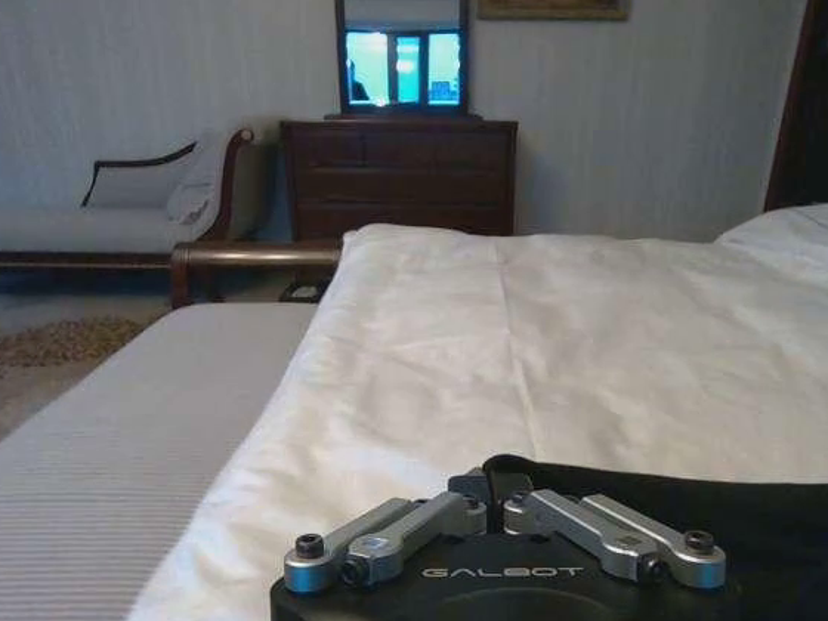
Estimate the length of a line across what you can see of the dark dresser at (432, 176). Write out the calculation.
Real size ≈ 111.8 cm
Endpoints: (287, 181), (513, 174)
Apparent size = √((513 − 287)² + (181 − 174)²) = 226 px
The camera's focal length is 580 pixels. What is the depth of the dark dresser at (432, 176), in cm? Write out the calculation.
Depth = focal length × real size / apparent size = 580 × 111.8 / 226 = 286.9 cm
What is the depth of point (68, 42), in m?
3.027
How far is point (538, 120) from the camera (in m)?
3.234
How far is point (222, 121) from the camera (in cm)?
319.8
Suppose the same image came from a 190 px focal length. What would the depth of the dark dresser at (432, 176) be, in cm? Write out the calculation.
Depth = focal length × real size / apparent size = 190 × 111.8 / 226 = 94.0 cm
